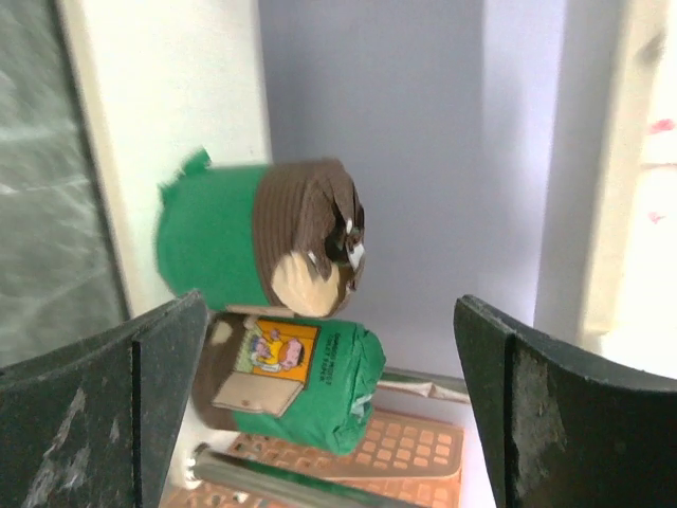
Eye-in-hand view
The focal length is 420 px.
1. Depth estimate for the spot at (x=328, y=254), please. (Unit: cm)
29.1 centimetres or so.
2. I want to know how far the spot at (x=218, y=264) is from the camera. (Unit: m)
Its depth is about 0.290 metres.
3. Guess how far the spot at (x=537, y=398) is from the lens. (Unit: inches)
I'd estimate 3.3 inches.
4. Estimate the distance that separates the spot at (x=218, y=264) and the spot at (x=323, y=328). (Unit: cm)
~10.2 centimetres
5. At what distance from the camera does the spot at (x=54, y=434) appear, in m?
Looks like 0.073 metres.
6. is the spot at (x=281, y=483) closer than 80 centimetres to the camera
yes
